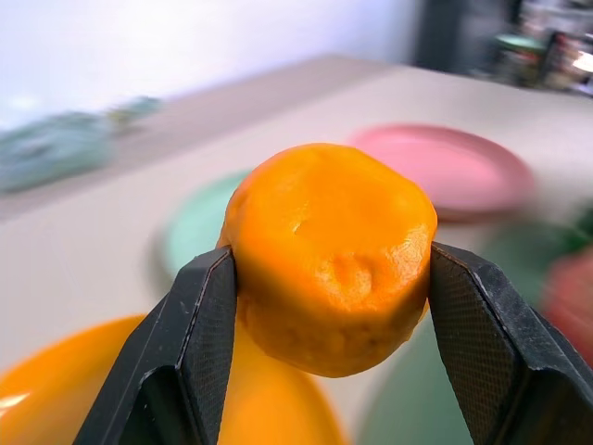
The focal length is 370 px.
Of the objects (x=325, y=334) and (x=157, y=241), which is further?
(x=157, y=241)

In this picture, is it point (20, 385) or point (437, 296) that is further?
point (20, 385)

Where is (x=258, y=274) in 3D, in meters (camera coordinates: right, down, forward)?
(-0.010, 0.013, 0.091)

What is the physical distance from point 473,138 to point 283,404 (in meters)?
0.40

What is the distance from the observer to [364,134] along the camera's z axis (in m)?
0.45

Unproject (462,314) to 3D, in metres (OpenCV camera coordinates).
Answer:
(0.035, 0.019, 0.077)

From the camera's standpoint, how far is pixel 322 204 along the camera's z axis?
9.9 cm

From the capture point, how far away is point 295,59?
33.37 inches

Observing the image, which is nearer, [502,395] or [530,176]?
[502,395]

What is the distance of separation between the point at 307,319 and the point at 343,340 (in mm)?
10

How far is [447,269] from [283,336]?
0.04 meters

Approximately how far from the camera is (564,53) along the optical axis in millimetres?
1119

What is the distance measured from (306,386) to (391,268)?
0.414ft

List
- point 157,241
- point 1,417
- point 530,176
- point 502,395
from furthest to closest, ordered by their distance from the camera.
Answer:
point 530,176 > point 157,241 > point 1,417 > point 502,395

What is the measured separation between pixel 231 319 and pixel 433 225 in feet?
0.19

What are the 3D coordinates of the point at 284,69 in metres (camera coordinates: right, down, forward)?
(-0.027, -0.346, 0.810)

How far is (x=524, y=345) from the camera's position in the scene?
0.06m

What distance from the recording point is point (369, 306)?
0.09 m

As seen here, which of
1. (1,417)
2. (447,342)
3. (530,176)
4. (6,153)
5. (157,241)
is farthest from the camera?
(6,153)

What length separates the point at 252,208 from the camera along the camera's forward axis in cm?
9.6

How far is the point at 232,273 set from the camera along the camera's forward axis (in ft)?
0.31

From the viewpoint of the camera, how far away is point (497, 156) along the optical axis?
1.366 feet

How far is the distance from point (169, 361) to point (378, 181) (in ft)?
0.23
